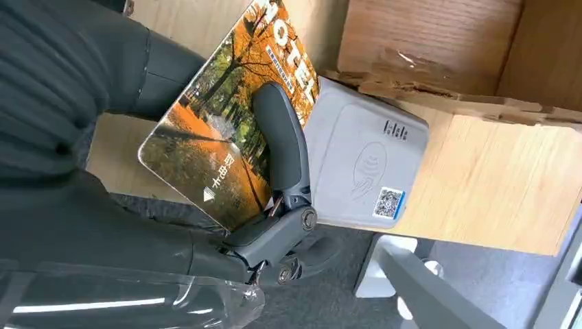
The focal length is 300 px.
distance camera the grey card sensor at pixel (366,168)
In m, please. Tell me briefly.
I'd say 0.196 m.
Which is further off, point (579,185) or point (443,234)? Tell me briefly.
Point (579,185) is more distant.
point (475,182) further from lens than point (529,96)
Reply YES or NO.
YES
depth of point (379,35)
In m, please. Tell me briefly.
It's roughly 0.176 m from the lens.
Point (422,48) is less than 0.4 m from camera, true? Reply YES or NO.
YES
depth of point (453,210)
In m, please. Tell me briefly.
Estimated at 0.305 m.
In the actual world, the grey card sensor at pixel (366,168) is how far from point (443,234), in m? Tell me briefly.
Somewhere around 0.170 m.
